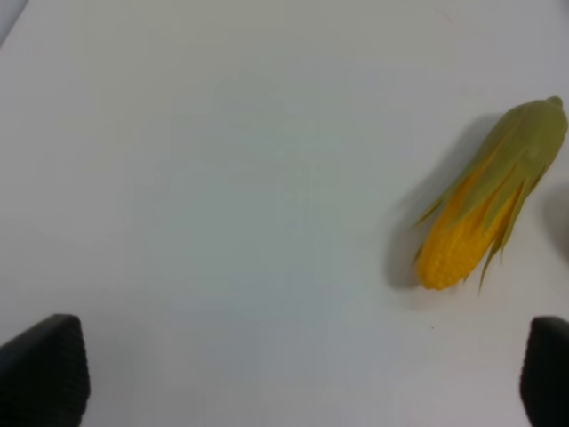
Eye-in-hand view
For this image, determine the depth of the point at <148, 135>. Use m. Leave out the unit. 0.438
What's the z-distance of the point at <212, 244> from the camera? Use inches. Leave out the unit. 15.8
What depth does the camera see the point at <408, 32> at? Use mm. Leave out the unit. 505
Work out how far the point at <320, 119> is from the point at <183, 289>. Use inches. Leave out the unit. 7.2
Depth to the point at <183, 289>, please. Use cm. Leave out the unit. 38.2
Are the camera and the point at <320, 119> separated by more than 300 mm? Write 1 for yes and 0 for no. 1
